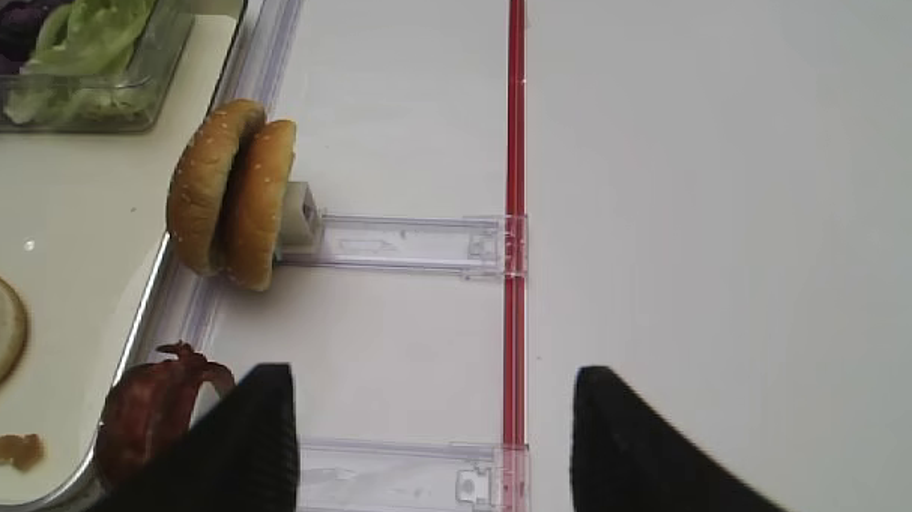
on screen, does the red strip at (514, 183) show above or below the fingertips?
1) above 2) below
1) above
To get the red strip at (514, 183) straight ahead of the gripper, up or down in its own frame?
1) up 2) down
2) down
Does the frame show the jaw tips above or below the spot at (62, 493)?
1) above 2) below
1) above
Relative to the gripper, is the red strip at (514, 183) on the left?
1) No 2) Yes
1) No
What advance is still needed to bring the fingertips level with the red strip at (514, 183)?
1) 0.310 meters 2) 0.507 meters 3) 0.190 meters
1) 0.310 meters
